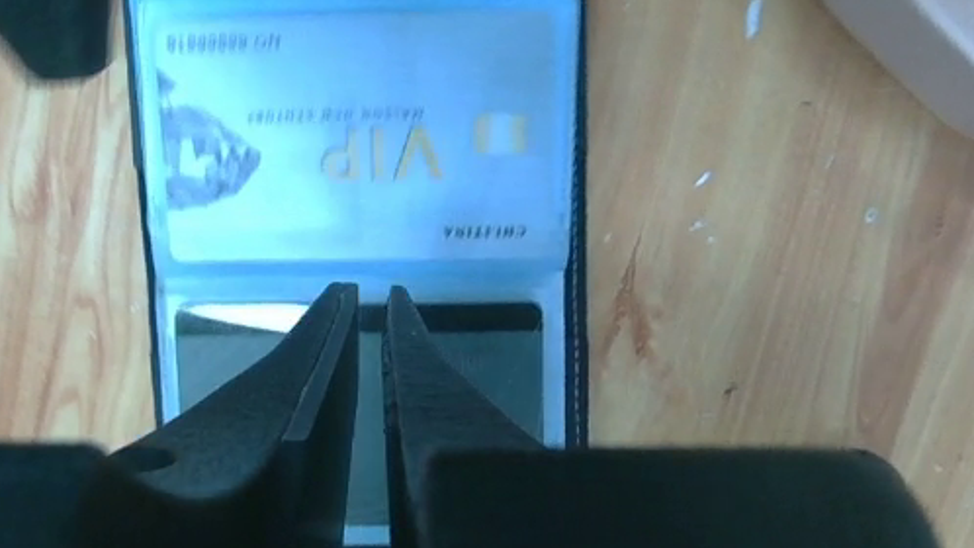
How much reach is still needed along the approach axis to get level with the white VIP card @ x=349, y=132?
approximately 5.0 cm
How far do I shift left or right to line up with the white VIP card @ x=349, y=132?
0.5 cm left
